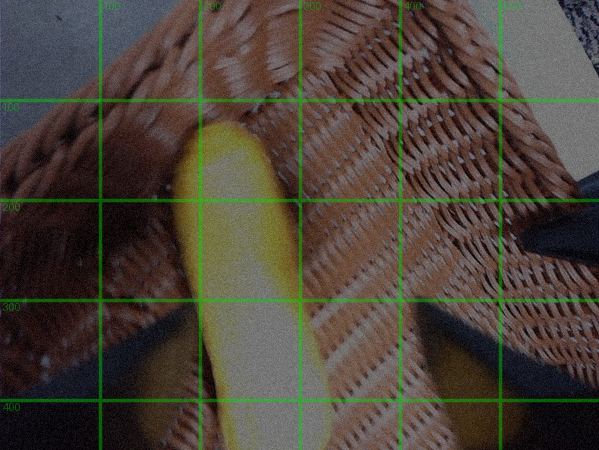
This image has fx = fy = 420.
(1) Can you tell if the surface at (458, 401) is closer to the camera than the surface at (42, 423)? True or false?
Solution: False
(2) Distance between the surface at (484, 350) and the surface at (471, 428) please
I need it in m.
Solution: Approximately 0.024 metres
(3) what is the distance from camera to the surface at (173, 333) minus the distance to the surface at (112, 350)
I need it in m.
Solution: Approximately 0.030 metres
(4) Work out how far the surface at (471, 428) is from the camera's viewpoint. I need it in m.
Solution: Approximately 0.116 metres
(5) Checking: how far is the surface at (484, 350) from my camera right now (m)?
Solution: Approximately 0.110 metres
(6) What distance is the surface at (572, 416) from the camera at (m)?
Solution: Approximately 0.081 metres
